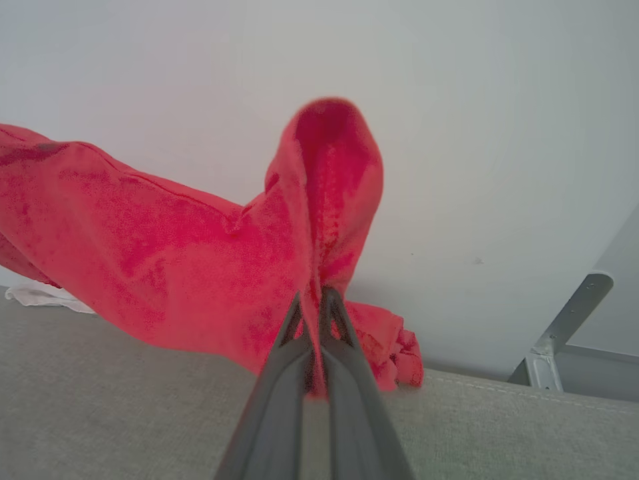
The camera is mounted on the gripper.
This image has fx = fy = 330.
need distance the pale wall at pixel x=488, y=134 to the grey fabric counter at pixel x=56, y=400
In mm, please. 358 millimeters
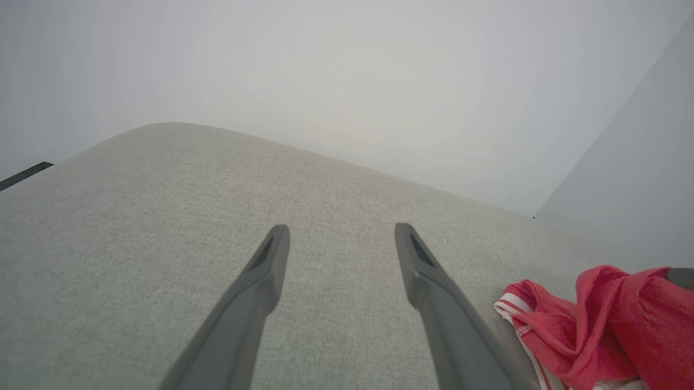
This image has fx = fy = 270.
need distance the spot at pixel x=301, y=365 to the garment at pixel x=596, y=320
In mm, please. 200 millimeters
